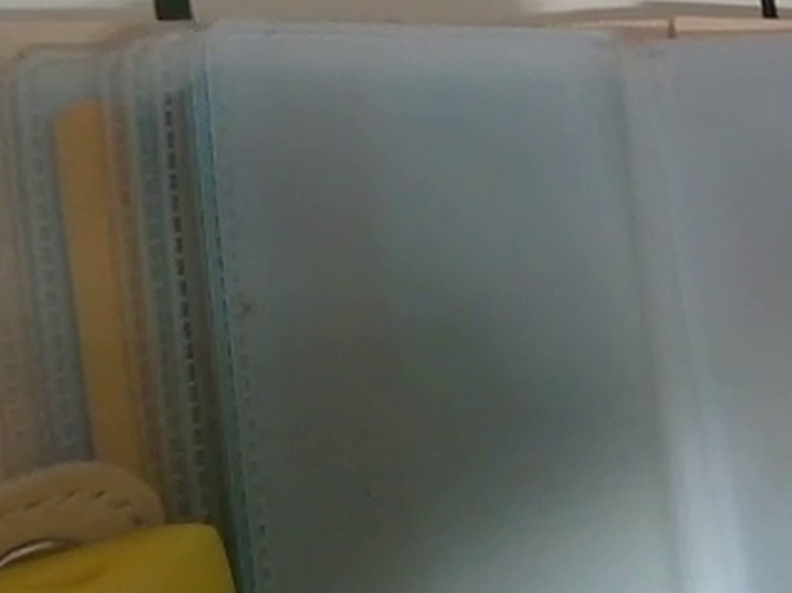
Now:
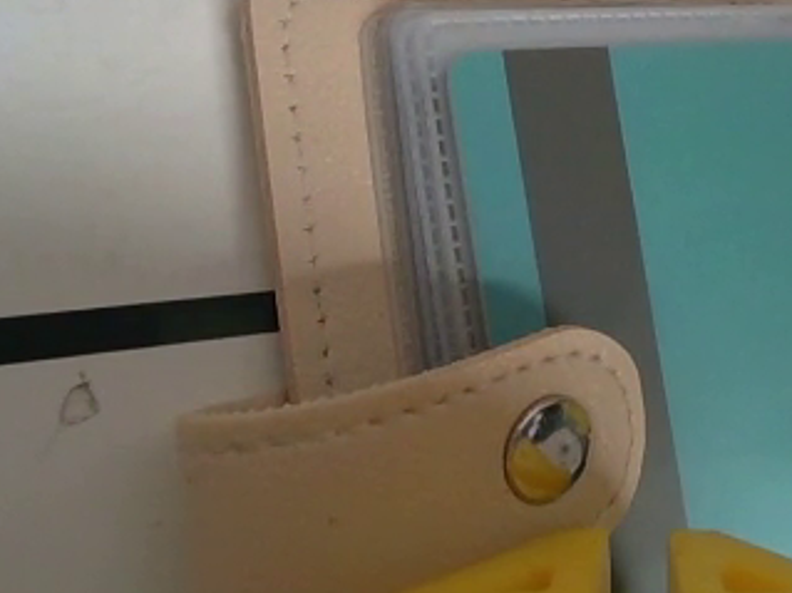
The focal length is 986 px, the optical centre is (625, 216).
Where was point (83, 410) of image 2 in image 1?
out of view
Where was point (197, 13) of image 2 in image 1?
out of view
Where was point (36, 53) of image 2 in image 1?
out of view
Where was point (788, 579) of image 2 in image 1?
on the gripper
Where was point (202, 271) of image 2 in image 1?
out of view
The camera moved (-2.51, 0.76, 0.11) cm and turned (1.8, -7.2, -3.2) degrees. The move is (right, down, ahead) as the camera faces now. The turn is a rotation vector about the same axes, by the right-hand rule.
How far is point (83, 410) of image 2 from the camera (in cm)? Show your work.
Match in image 1: out of view, so can't triangulate
Depth: about 8.5 cm
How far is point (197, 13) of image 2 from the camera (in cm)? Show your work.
Match in image 1: out of view, so can't triangulate
Depth: about 9.3 cm
